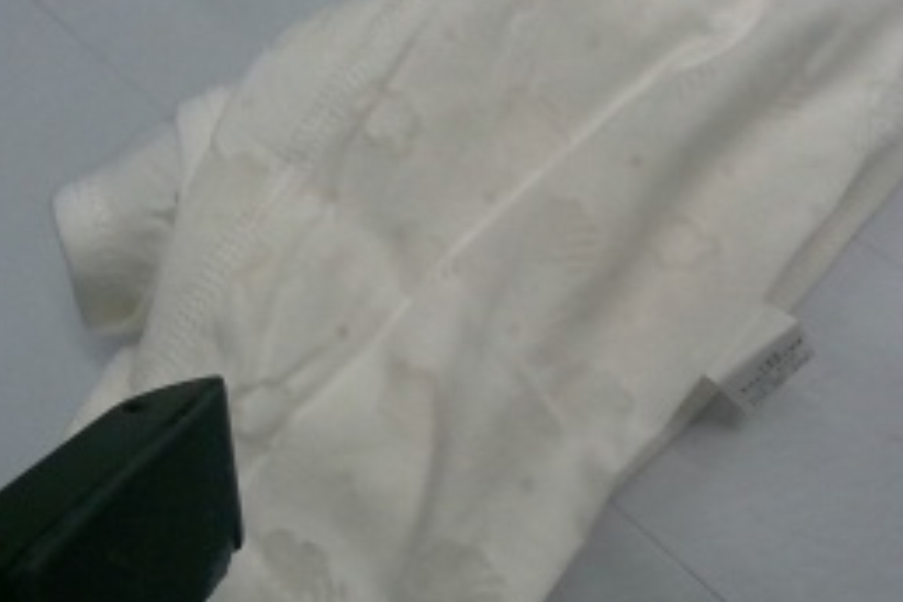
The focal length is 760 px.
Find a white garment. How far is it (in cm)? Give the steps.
Position in the image: (460, 232)
Edge pixels: (288, 35), (700, 376)
Size in the image = √((700 − 288)² + (376 − 35)²) = 535 px
Real size ≈ 11.6 cm
Depth = focal length × real size / size in the image = 760 × 11.6 / 535 = 16.5 cm
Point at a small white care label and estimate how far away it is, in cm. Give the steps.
Position in the image: (768, 351)
Edge pixels: (724, 395), (796, 323)
Size in the image = √((796 − 724)² + (395 − 323)²) = 102 px
Real size ≈ 2.0 cm
Depth = focal length × real size / size in the image = 760 × 2.0 / 102 = 14.9 cm
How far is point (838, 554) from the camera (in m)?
0.16
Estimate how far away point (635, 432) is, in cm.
15.0
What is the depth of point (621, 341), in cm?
15.6
